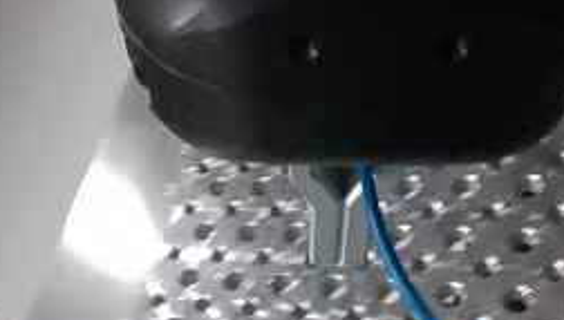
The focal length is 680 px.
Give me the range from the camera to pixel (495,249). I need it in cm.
~21.9 cm
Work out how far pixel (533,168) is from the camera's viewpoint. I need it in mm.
~230 mm
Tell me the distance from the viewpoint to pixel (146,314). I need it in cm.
~25.9 cm
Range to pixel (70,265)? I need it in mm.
~287 mm
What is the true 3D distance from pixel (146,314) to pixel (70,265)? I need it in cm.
~4.9 cm
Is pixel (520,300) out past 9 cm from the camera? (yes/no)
yes
